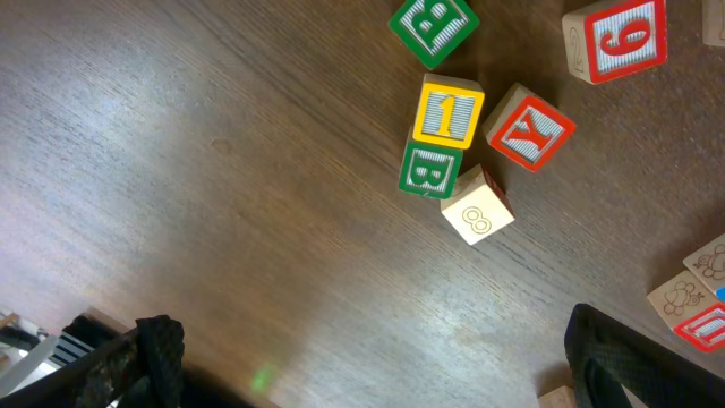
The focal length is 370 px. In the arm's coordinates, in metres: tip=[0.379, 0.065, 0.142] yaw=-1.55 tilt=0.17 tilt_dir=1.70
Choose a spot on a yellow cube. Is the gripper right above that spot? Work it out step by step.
Yellow cube: pixel (451, 95)
Going straight down, the gripper lands at: (399, 166)
Offset right in the picture: about 0.024 m
Offset up in the picture: about 0.040 m
Picture right, in the arm's axes = (cos(yaw), sin(yaw)) = (cos(-1.55), sin(-1.55)) = (0.021, -1.000)
Picture up, in the arm's axes = (-sin(yaw), cos(yaw)) = (1.000, 0.021)
Move = offset right * picture right + offset up * picture up = 0.024 * (0.021, -1.000) + 0.040 * (1.000, 0.021) = (0.041, -0.023) m
New position = tip + move = (0.379, 0.065) + (0.041, -0.023) = (0.420, 0.042) m
Length of the move = sqrt(0.041^2 + (-0.023)^2) = 0.047 m
Lined up (within 0.02 m)? 0.047 >= 0.02, so no
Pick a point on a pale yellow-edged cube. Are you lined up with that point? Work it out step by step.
Pale yellow-edged cube: pixel (477, 211)
Going straight down, the gripper lands at: (399, 166)
Offset right in the picture: about 0.046 m
Offset up in the picture: about -0.024 m
Picture right, in the arm's axes = (cos(yaw), sin(yaw)) = (cos(-1.55), sin(-1.55)) = (0.021, -1.000)
Picture up, in the arm's axes = (-sin(yaw), cos(yaw)) = (1.000, 0.021)
Move = offset right * picture right + offset up * picture up = 0.046 * (0.021, -1.000) + (-0.024) * (1.000, 0.021) = (-0.023, -0.047) m
New position = tip + move = (0.379, 0.065) + (-0.023, -0.047) = (0.356, 0.018) m
Length of the move = sqrt((-0.023)^2 + (-0.047)^2) = 0.052 m
Lined up (within 0.02 m)? 0.052 >= 0.02, so no
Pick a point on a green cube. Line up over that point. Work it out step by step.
Green cube: pixel (432, 160)
Going straight down, the gripper lands at: (399, 166)
Offset right in the picture: about 0.018 m
Offset up in the picture: about 0.005 m
Picture right, in the arm's axes = (cos(yaw), sin(yaw)) = (cos(-1.55), sin(-1.55)) = (0.021, -1.000)
Picture up, in the arm's axes = (-sin(yaw), cos(yaw)) = (1.000, 0.021)
Move = offset right * picture right + offset up * picture up = 0.018 * (0.021, -1.000) + 0.005 * (1.000, 0.021) = (0.005, -0.018) m
New position = tip + move = (0.379, 0.065) + (0.005, -0.018) = (0.384, 0.047) m
Length of the move = sqrt(0.005^2 + (-0.018)^2) = 0.019 m
Lined up before moving (within 0.02 m)? 0.019 < 0.02, so yes
